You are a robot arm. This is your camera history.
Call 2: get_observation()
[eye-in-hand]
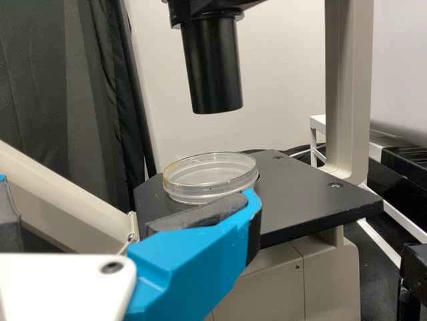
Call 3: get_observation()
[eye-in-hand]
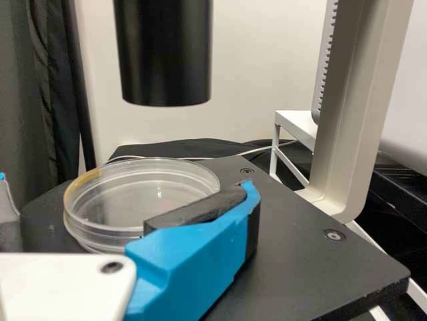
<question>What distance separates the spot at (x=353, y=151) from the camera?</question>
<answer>20.1cm</answer>
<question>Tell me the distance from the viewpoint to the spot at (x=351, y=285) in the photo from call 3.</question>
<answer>13.5cm</answer>
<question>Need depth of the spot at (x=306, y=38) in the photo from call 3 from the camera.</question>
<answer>86.5cm</answer>
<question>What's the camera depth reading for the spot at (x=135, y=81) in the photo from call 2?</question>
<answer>92.9cm</answer>
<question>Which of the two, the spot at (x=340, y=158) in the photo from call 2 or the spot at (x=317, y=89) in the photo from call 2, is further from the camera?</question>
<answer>The spot at (x=317, y=89) in the photo from call 2</answer>
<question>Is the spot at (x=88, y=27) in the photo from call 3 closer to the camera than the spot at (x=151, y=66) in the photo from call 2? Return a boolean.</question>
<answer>True</answer>
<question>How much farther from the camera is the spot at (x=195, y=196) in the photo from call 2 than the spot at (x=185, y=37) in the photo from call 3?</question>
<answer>12.6cm</answer>
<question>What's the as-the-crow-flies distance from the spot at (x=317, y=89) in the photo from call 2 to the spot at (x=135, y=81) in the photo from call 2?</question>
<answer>57.7cm</answer>
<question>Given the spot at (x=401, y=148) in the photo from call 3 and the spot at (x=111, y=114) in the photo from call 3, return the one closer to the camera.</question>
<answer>The spot at (x=401, y=148) in the photo from call 3</answer>
